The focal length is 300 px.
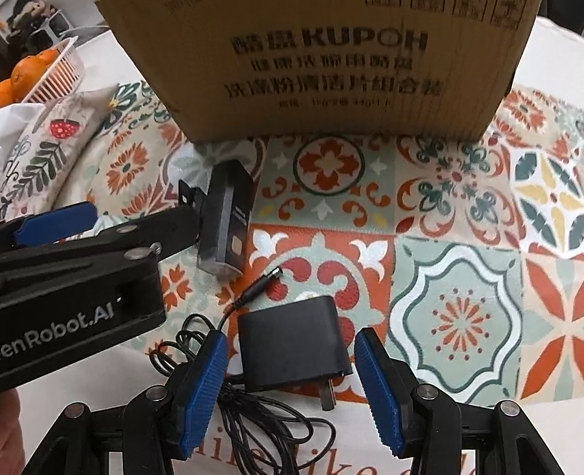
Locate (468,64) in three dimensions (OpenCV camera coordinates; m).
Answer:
(0.097, -0.099, 0.122)

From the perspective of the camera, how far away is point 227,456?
0.139 meters

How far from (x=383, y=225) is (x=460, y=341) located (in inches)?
3.33

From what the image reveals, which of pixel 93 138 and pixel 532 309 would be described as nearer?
pixel 532 309

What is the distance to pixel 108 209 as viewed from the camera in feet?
0.735

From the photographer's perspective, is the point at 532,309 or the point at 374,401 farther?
the point at 532,309

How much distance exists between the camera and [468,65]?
4.83 inches

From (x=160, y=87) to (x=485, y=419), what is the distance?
233 mm

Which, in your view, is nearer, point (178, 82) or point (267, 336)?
point (267, 336)

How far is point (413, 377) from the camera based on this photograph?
8.0 cm

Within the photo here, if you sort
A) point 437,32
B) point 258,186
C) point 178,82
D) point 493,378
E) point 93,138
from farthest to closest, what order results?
point 93,138
point 258,186
point 178,82
point 493,378
point 437,32

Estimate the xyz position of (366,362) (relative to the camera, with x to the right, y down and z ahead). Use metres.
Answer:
(0.027, 0.045, 0.099)

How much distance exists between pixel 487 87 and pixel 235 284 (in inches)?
7.90

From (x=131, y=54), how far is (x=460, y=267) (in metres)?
0.237

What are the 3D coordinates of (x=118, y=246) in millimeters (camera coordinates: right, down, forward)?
(-51, 2, 77)

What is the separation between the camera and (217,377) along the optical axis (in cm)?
9.6

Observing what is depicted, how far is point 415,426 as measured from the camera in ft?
0.205

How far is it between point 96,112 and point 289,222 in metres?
0.273

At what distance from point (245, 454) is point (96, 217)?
165mm

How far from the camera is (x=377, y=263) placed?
168 millimetres

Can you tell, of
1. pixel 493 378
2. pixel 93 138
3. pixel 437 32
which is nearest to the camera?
pixel 437 32

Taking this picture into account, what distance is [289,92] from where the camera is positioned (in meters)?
0.169

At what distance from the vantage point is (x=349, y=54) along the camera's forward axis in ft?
0.445
